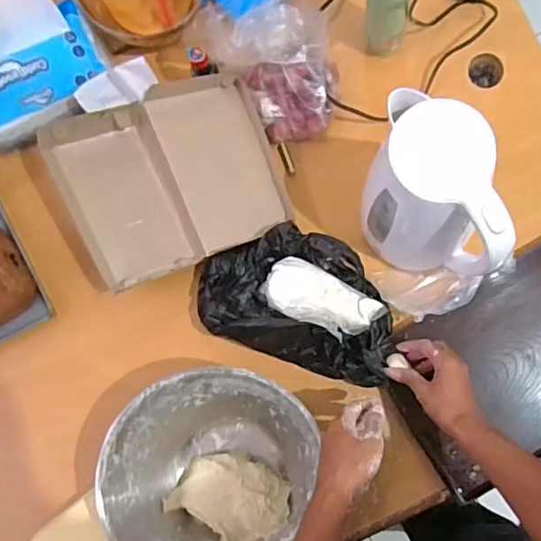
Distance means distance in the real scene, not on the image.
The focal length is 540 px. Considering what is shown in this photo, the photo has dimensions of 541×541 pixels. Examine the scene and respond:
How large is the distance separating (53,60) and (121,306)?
0.297 m

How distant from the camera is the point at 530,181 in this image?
0.708 m

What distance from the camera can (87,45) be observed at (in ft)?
2.418

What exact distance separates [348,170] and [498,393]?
35.2cm

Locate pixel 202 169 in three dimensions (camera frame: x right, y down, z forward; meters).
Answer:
(-0.078, -0.120, 0.730)

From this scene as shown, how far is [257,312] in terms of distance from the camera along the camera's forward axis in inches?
28.11

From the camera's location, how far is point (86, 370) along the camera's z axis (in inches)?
29.48

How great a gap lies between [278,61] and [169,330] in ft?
1.211

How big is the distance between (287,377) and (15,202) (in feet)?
1.401

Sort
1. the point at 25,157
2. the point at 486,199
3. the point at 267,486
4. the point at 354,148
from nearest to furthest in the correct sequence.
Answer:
the point at 486,199 < the point at 267,486 < the point at 354,148 < the point at 25,157

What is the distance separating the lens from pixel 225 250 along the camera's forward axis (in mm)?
712

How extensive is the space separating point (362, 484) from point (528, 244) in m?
0.402

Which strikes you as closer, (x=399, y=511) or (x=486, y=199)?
(x=486, y=199)

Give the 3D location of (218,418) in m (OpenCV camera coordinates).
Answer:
(-0.065, 0.195, 0.704)

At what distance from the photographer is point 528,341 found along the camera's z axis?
2.186ft

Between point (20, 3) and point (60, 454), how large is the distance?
54.1 centimetres

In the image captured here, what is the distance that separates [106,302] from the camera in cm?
76.1

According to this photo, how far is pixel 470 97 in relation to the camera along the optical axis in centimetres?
74.5

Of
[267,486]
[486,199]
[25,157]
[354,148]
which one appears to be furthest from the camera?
[25,157]

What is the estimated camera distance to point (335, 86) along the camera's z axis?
751mm

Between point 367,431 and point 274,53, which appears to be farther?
point 274,53

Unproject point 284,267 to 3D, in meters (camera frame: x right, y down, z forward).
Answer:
(0.022, 0.000, 0.689)

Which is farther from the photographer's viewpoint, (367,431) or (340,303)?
(340,303)
